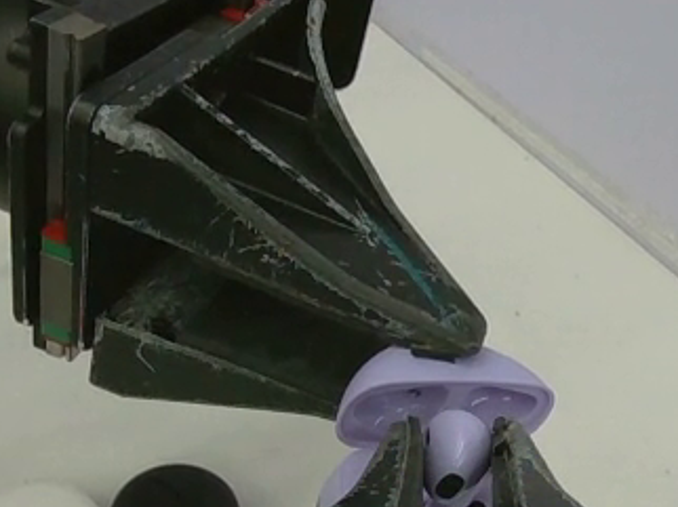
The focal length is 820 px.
Measured from the camera, the surface at <234, 285> is 189 mm away.
Of the surface at <567, 482> and the surface at <276, 198>, the camera is farther from the surface at <567, 482>.
The surface at <567, 482> and the surface at <234, 285> are 260 mm apart.
The surface at <192, 358> has a depth from the camera of 179 mm.
